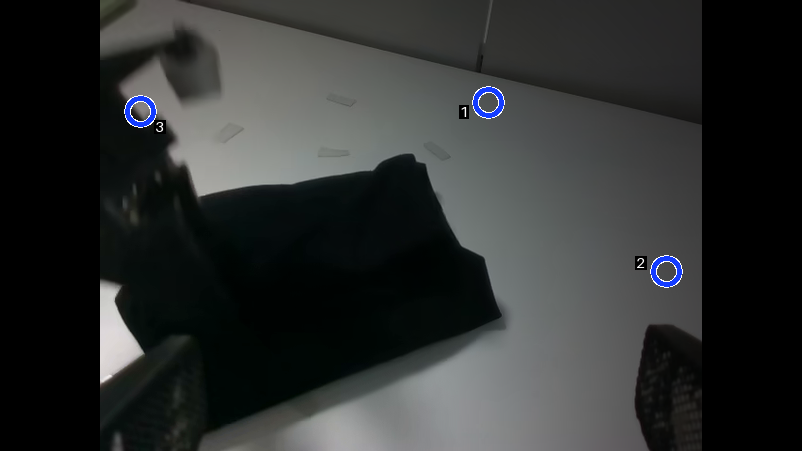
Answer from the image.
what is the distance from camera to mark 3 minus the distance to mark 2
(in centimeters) 9.3 centimetres
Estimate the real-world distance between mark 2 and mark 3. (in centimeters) 52.2 centimetres
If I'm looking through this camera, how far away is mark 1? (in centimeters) 64.1 centimetres
